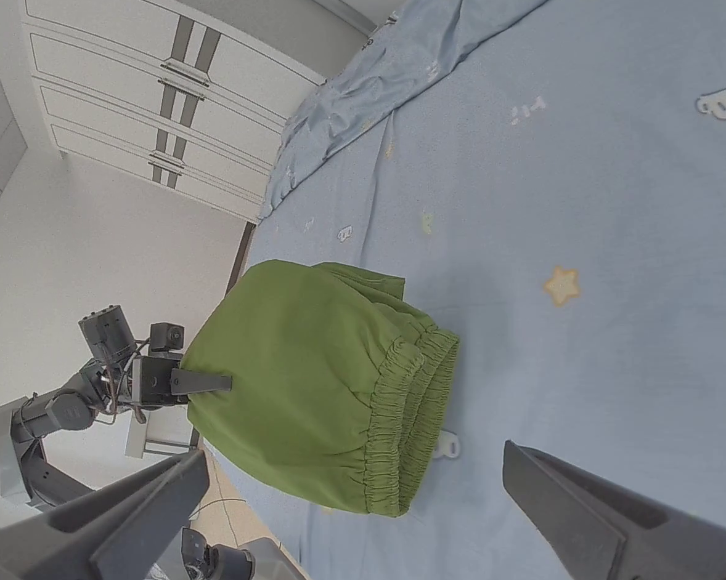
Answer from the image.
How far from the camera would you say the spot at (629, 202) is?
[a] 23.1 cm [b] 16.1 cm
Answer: a
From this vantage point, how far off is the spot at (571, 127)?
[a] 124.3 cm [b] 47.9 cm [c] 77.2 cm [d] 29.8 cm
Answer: d
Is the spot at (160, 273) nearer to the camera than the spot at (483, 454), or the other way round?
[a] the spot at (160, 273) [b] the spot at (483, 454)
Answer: b
